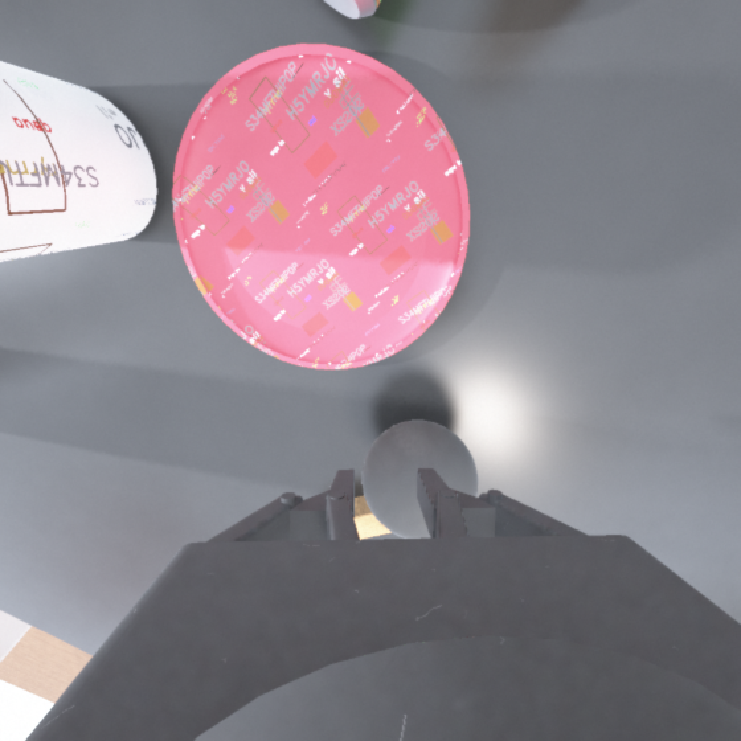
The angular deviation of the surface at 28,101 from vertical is 0°.
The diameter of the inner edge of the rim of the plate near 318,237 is 14 centimeters.
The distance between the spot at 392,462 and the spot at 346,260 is 11 centimeters.
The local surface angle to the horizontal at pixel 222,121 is 24°.
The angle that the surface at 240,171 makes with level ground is 0°.
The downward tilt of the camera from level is 62°.
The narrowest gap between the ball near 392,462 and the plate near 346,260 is 4 centimeters.
